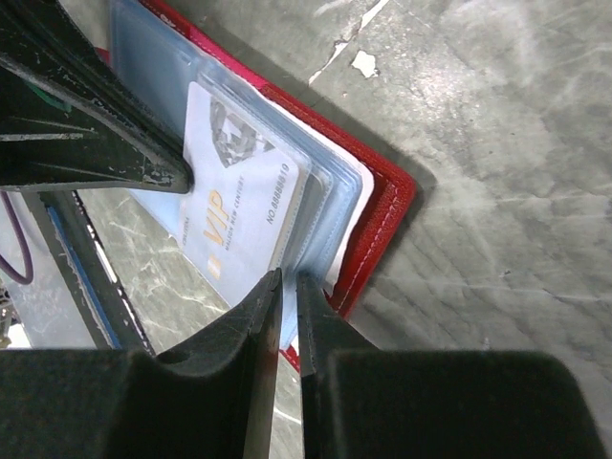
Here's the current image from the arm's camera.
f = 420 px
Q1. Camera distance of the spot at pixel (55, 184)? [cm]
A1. Estimated at 16.4 cm.

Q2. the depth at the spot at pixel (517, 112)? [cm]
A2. Depth: 9.3 cm.

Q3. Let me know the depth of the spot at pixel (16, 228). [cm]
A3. The spot at pixel (16, 228) sits about 44.7 cm away.

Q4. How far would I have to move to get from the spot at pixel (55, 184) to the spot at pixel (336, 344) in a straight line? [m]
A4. approx 0.140 m

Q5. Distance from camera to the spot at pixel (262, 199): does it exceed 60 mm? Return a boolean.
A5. True

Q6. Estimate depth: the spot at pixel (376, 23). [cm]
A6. 10.9 cm, roughly.

